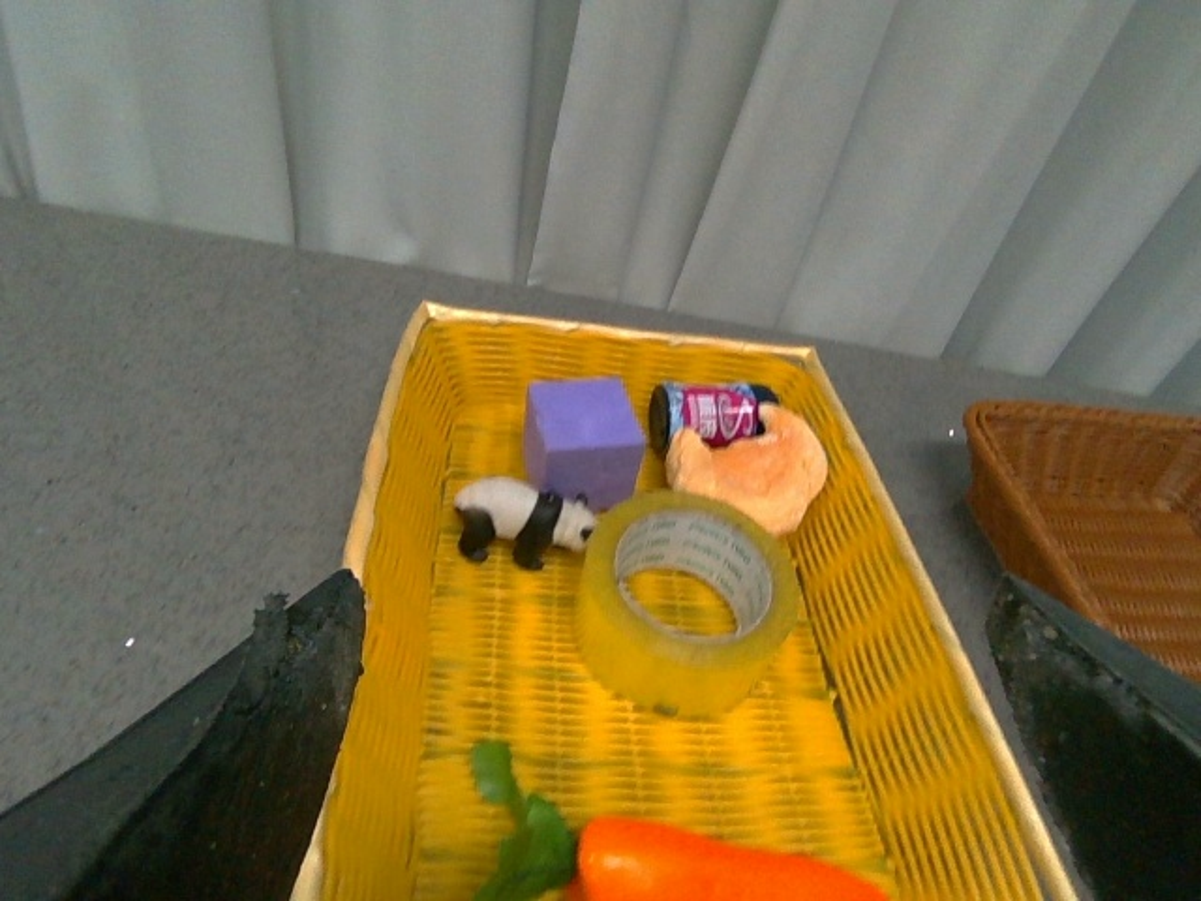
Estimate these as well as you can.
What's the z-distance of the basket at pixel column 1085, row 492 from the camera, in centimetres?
56.4

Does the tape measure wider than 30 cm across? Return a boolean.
false

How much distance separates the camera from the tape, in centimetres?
34.2

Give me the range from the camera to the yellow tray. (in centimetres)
36.7

